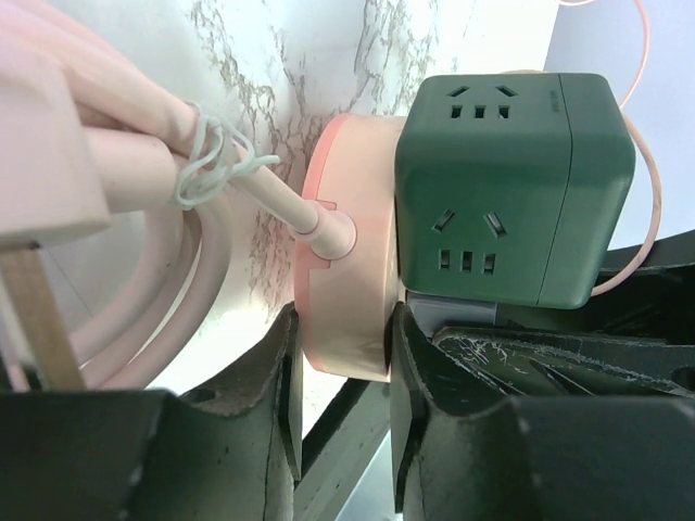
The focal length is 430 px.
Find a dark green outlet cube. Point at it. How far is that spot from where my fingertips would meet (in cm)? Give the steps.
Where the fingertips would meet: at (348, 315), depth ≈ 14.9 cm
Dark green outlet cube: at (515, 163), depth ≈ 10.4 cm
Ahead = object depth − fingertip depth = 10.4 − 14.9 = -4.5 cm
Right of the fingertips ≈ 4.1 cm
Down from the fingertips ≈ -4.3 cm
Distance = √(ahead² + right² + down²) = √((-4.5)² + 4.1² + (-4.3)²) = 7.5 cm
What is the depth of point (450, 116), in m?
0.115
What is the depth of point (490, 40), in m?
0.293
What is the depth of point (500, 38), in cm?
30.8
